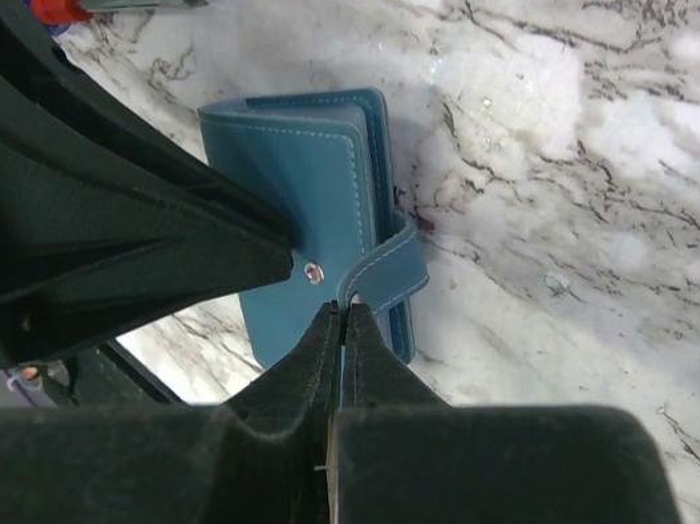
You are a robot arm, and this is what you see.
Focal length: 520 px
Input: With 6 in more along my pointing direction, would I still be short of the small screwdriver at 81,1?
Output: no
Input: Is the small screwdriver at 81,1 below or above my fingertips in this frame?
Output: above
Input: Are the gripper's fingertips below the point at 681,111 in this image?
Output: yes
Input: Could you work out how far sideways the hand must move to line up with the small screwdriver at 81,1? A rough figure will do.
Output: left 11 cm
